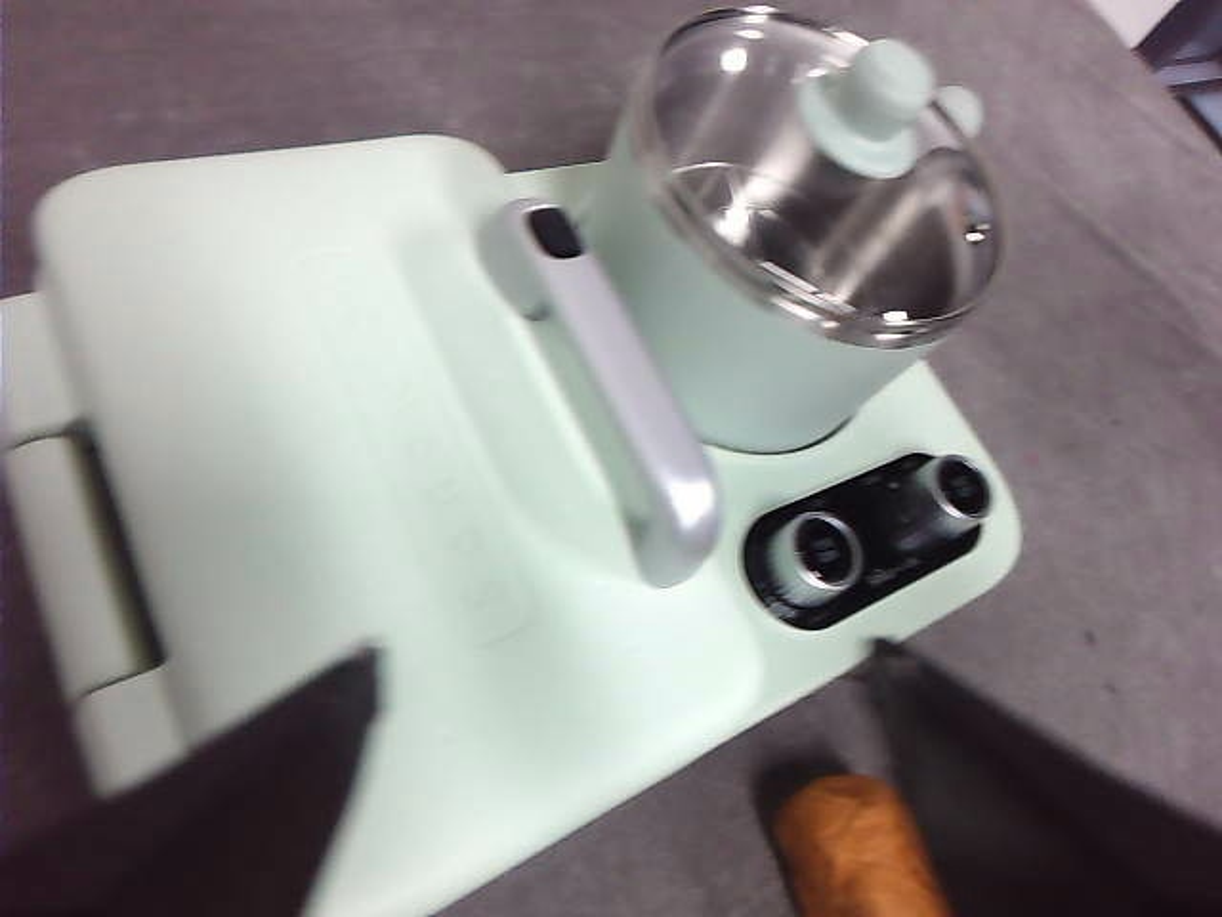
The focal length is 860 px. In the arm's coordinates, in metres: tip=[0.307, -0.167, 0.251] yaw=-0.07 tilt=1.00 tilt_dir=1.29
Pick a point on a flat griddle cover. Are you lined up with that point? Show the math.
Flat griddle cover: at (289, 423)
Where the gripper would land if it went straight down: (472, 854)
Gap right in the picture ≈ -0.070 m
Gap up in the picture ≈ 0.116 m
Picture right, in the arm's axes = (cos(yaw), sin(yaw)) = (cos(-0.07), sin(-0.07)) = (0.998, -0.070)
Picture up, in the arm's axes = (-sin(yaw), cos(yaw)) = (0.070, 0.998)
Move = gap right · picture right + gap up · picture up = -0.070 · (0.998, -0.070) + 0.116 · (0.070, 0.998) = (-0.062, 0.121) m
Target = tip + move = (0.307, -0.167) + (-0.062, 0.121) = (0.245, -0.046) m
Length of the move = √((-0.062)² + 0.121²) = 0.136 m
Lined up (within 0.02 m)? 0.136 ≥ 0.02, so no
